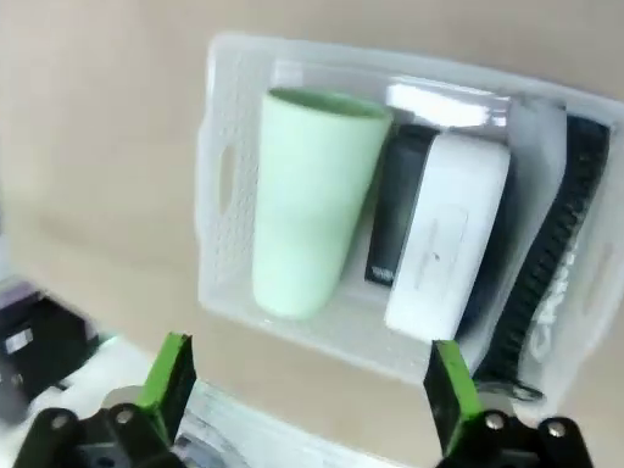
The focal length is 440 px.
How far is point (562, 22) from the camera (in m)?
0.225
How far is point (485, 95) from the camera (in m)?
0.268
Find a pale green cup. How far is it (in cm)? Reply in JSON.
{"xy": [321, 137], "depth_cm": 26.1}
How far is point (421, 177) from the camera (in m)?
0.265
